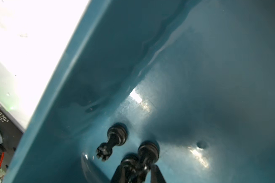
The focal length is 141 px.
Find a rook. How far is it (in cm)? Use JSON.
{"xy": [113, 142], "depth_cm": 11.1}
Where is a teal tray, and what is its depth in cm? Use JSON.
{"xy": [92, 61], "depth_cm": 5.3}
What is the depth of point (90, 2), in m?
0.039
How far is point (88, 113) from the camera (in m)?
0.096
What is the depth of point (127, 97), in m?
0.113
